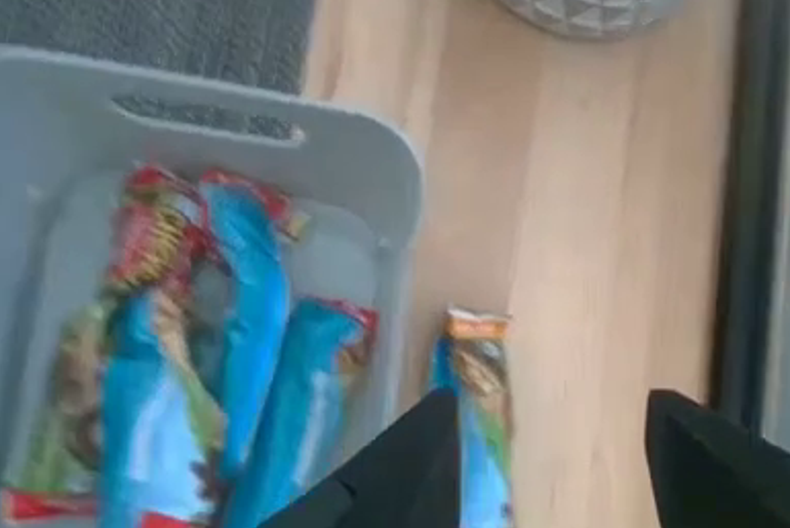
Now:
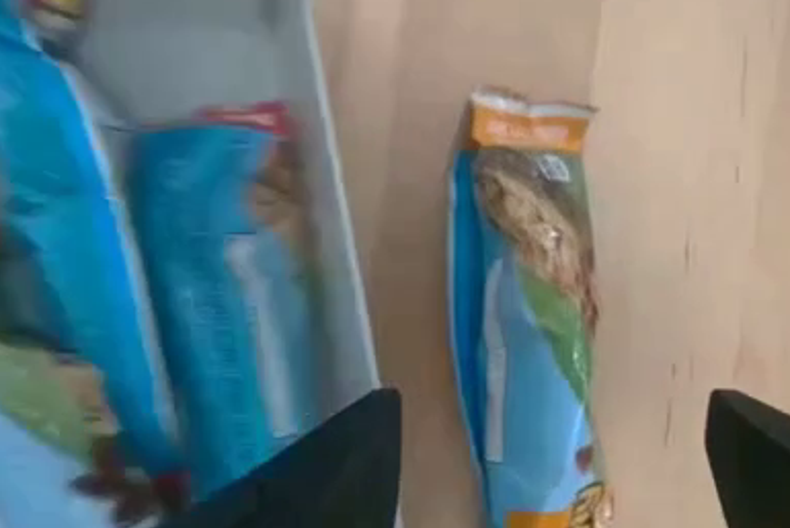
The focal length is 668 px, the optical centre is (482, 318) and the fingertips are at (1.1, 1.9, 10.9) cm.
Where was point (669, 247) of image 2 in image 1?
[553, 397]
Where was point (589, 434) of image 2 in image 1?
[509, 498]
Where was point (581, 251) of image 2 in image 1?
[505, 396]
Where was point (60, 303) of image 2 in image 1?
[226, 378]
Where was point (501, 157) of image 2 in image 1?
[463, 344]
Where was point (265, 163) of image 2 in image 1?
[354, 341]
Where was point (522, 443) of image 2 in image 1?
[472, 499]
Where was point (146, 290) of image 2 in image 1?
[270, 385]
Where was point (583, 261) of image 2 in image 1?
[506, 401]
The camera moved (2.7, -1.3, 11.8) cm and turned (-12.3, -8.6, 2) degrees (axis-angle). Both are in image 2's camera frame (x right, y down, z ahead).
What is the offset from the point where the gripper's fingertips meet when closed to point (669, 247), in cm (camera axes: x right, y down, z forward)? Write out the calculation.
In image 1: (553, 397)
Lens distortion: small, but the parallax is too slight for a reliable depth
Depth ≈ 16.6 cm
Right of the camera = (x - centre x) · depth / focal length = (669 - 482) · 16.6 / 668 = 4.6 cm
Down from the camera = (y - centre y) · depth / focal length = (247 - 318) · 16.6 / 668 = -1.8 cm
Offset = (right, down, depth) - fingertips = (4.6, -1.8, 16.6) - (1.1, 1.9, 10.9) = (3.5, -3.7, 5.7) cm
Is that point where the fingertips would close? no
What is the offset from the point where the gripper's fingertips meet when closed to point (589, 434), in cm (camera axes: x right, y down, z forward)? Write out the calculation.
In image 1: (509, 498)
Lens distortion: small
Without the rotation = (509, 498) rotated by (12.3, 8.6, -2) degrees = (612, 349)
Shift in y = 349 - 434 = -85 px
Pixels from centre = 349 - 318 = 31 px
Depth = (focal length · move down - pixels from centre · move ahead) / shift = (668 · (-1.3) - 31 · 11.8) / (-85) = (-868.4 - 365.8) / (-85) = -1234.2 / (-85) = 14.5 cm
Right of the camera = (x - centre x) · depth / focal length = (589 - 482) · 14.5 / 668 = 2.3 cm
Down from the camera = (y - centre y) · depth / focal length = (434 - 318) · 14.5 / 668 = 2.5 cm
Offset = (right, down, depth) - fingertips = (2.3, 2.5, 14.5) - (1.1, 1.9, 10.9) = (1.2, 0.6, 3.6) cm
Is that point where the fingertips would close? no
